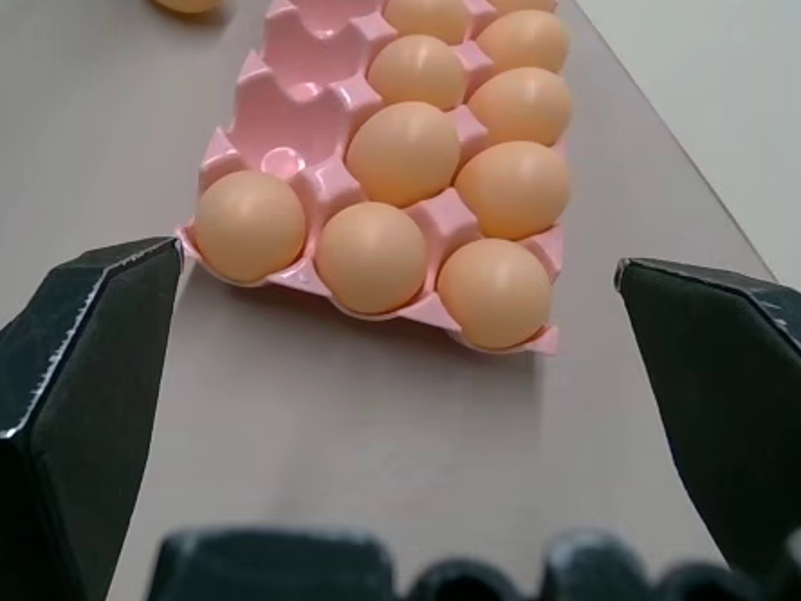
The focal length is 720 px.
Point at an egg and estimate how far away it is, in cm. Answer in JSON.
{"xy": [370, 258], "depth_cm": 22.5}
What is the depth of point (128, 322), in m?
0.08
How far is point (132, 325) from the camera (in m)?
0.08
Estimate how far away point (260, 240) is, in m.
0.23
